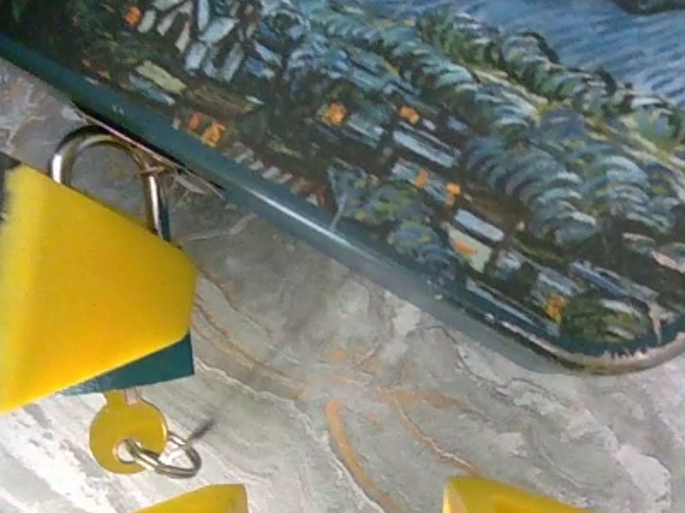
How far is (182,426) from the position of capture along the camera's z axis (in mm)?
164

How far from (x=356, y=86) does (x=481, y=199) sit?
23 millimetres

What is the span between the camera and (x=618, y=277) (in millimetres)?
78

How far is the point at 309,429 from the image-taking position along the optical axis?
158mm

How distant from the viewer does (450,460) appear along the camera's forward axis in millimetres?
150

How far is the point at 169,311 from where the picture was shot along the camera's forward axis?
0.12m

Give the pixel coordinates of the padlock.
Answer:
(151, 366)

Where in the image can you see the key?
[121, 429]

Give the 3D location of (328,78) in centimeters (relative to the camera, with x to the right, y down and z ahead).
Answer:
(-0.2, -2.4, 9.1)

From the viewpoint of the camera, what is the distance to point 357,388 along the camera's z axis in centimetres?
15.7

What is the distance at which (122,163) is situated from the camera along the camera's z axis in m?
0.18

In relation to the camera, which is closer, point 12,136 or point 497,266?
point 497,266

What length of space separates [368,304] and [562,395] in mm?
48

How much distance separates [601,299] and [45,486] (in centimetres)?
14.9

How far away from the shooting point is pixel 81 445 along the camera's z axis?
168 mm

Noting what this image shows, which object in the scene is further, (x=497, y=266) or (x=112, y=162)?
(x=112, y=162)

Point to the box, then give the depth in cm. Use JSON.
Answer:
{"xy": [474, 71], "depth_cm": 8.7}

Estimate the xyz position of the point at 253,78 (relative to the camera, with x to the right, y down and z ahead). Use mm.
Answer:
(-12, -25, 94)

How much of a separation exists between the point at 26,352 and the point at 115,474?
8.4cm

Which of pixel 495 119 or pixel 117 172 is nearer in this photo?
pixel 495 119
